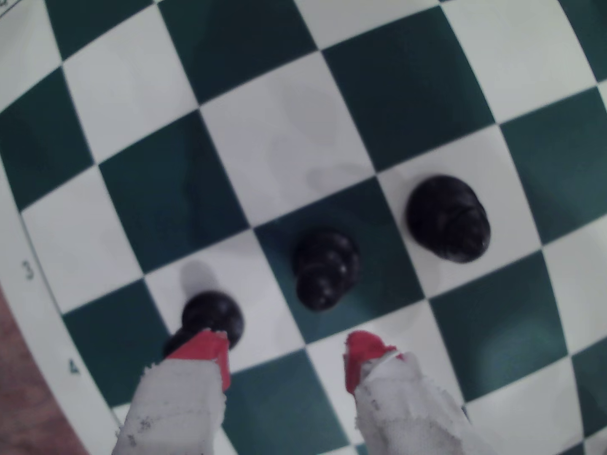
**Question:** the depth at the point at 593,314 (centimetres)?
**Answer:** ~13.4 cm.

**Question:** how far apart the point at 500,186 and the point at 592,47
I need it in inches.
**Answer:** ~2.2 in.

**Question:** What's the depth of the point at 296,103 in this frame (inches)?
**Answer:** ~5.4 in.

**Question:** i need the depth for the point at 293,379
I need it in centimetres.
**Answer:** ~14.8 cm.

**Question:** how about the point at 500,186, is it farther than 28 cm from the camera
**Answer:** No.

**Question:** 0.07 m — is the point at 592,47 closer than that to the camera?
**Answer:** No.

